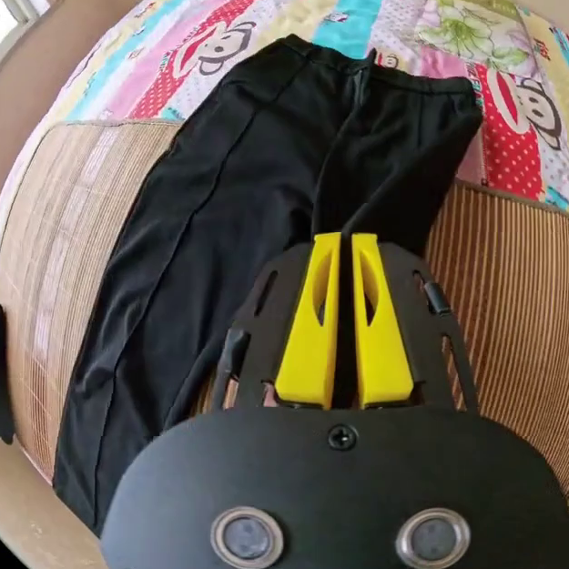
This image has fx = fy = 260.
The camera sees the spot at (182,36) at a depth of 15 inches.
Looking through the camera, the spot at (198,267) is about 11 inches away.
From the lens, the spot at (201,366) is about 10 inches away.
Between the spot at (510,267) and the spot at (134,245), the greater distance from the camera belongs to the spot at (134,245).
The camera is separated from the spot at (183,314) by 11 inches.
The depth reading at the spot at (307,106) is 11 inches.
